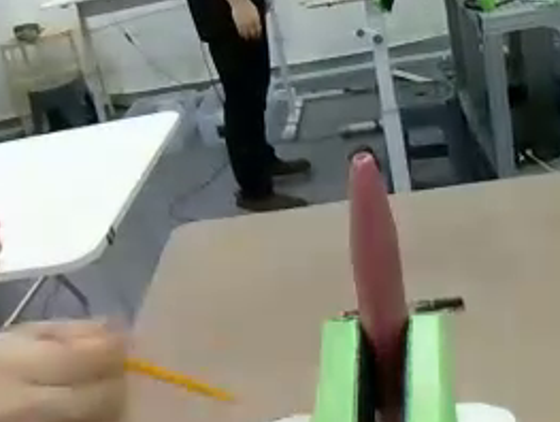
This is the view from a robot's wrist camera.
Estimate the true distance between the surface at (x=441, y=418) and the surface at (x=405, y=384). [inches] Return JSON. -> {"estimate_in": 0.5}
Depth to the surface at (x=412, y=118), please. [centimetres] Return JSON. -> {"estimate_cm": 305.6}
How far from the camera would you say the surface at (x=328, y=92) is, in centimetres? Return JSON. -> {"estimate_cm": 423.9}
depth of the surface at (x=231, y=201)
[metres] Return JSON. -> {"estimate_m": 3.275}
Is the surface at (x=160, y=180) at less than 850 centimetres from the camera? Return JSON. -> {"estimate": true}
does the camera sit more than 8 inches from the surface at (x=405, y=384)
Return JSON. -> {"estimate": false}
